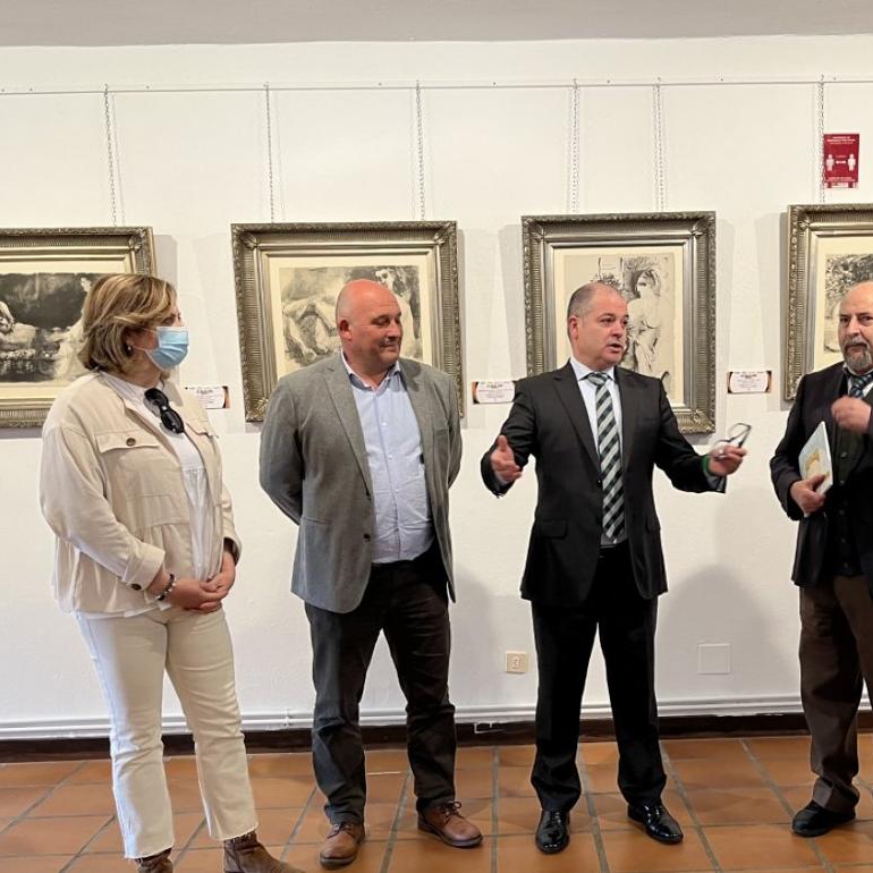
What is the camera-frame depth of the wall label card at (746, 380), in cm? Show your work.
Opposite edges: (726, 383), (771, 382)
True span across the line of sight ~ 18.9 cm
Apparent span = sqrt((771 - 726)**2 + (383 - 382)**2) = 45 px
Focal length ~ 790 px
Depth = focal length * true span / apparent span = 790 * 18.9 / 45 = 331.8 cm
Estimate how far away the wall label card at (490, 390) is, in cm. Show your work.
Opposite edges: (471, 392), (514, 392)
True span across the line of sight ~ 17.7 cm
Apparent span = 514 - 471 = 43 px
Depth = focal length * true span / apparent span = 790 * 17.7 / 43 = 325.2 cm
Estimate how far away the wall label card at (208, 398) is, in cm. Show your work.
Opposite edges: (186, 390), (229, 389)
True span across the line of sight ~ 17.3 cm
Apparent span = sqrt((229 - 186)**2 + (390 - 389)**2) = 43 px
Depth = focal length * true span / apparent span = 790 * 17.3 / 43 = 317.8 cm
